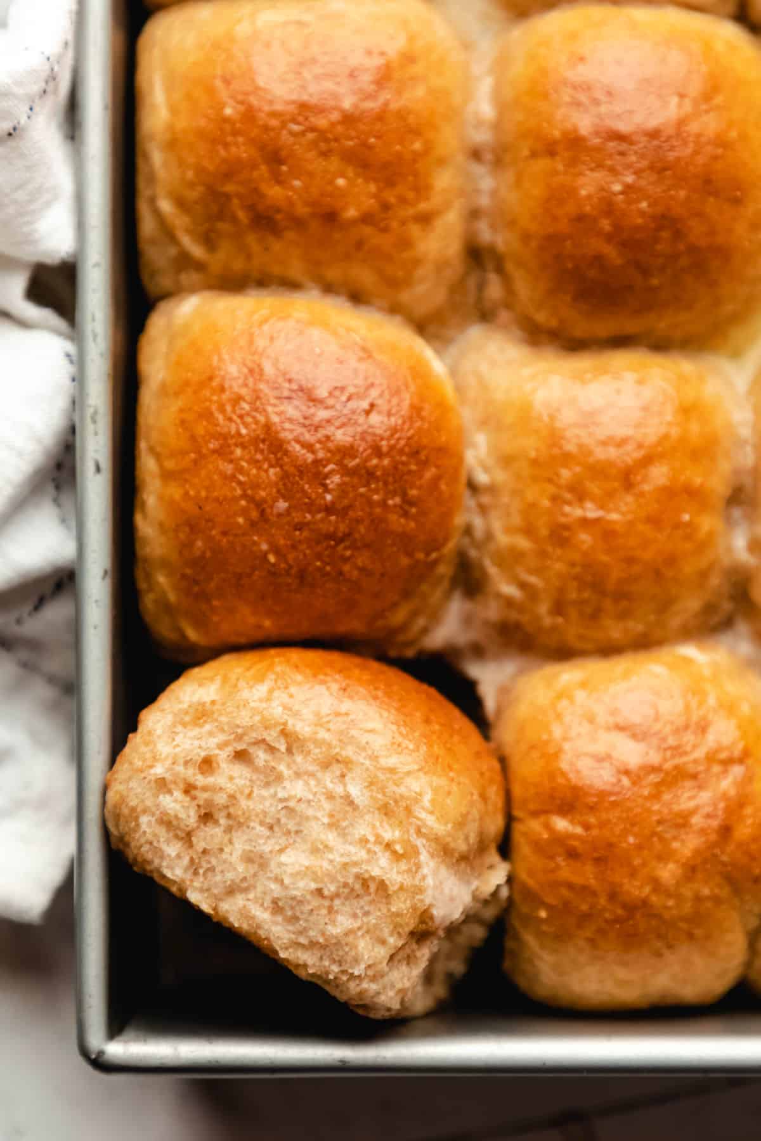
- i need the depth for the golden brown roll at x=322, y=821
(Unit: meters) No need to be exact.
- about 0.31 m
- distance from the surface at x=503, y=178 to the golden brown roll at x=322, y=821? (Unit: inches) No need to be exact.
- about 5 in
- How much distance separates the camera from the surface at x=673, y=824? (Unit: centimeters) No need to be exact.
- about 32 cm
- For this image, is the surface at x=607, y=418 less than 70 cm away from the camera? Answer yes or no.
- yes
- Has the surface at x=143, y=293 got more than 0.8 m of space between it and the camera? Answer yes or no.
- no
